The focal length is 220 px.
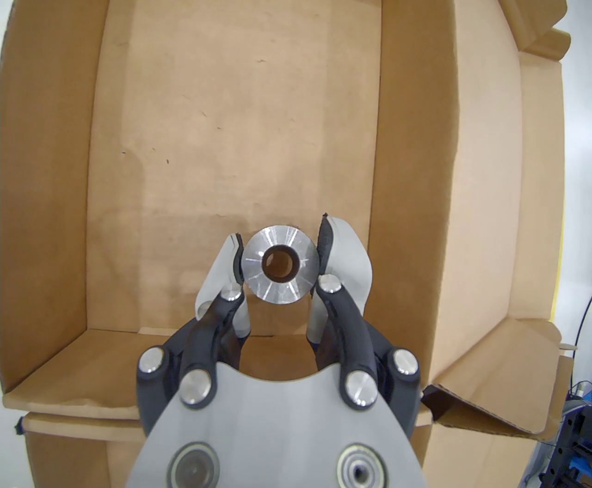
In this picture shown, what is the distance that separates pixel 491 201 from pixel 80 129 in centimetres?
27.4

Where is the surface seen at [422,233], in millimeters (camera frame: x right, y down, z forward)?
(79, -1, 128)

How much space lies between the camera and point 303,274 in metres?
0.11

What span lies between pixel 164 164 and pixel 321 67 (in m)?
0.13

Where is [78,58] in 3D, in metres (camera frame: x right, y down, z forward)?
(-0.126, -0.107, 0.119)

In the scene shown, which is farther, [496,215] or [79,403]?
[496,215]

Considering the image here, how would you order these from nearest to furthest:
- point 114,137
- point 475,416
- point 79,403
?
point 79,403
point 475,416
point 114,137

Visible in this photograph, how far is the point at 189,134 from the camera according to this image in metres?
0.15

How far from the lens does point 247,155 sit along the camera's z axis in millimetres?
157

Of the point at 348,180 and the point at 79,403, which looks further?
the point at 348,180

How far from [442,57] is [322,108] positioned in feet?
0.26

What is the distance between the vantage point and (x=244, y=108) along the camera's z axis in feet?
0.50

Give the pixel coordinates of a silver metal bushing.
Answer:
(280, 264)

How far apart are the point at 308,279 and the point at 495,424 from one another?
0.436 feet

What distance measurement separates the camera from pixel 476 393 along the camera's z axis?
0.378 feet

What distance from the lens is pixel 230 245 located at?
11.2cm

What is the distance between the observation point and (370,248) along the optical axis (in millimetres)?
173

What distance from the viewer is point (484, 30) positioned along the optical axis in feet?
0.42
